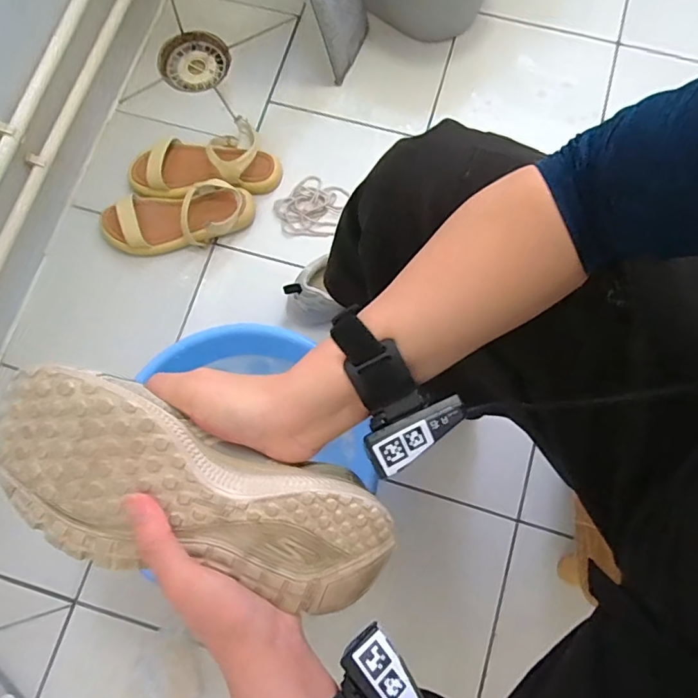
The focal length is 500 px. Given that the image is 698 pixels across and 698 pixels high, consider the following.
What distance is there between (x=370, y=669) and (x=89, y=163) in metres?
0.934

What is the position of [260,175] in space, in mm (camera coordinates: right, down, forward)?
(-158, -310, 886)

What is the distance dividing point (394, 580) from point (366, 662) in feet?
1.604

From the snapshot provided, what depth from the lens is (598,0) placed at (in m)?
1.182

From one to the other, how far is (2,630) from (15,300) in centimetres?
51.3

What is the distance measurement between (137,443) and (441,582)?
2.051ft

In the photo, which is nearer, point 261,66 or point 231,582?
point 231,582

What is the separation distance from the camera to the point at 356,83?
945 millimetres

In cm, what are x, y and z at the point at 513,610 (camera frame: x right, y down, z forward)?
(25.0, 39.6, 75.4)

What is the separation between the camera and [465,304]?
0.995 ft

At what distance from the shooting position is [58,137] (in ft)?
2.830

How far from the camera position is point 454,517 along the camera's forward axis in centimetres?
78.0

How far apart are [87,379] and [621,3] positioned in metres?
1.450

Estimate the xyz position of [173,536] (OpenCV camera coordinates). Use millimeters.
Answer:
(-102, 109, 289)

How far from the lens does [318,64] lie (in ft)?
3.126

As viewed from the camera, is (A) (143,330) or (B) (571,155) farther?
(A) (143,330)

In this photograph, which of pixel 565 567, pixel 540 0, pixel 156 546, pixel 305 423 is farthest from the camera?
pixel 540 0

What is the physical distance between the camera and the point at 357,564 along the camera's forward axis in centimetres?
32.2

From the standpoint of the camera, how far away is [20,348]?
2.783 feet

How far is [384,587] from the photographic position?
744 millimetres

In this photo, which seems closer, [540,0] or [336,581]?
[336,581]

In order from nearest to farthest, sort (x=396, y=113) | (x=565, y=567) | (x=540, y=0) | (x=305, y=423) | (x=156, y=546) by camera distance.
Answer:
(x=156, y=546) < (x=305, y=423) < (x=565, y=567) < (x=396, y=113) < (x=540, y=0)

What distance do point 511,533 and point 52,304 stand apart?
86.8 centimetres
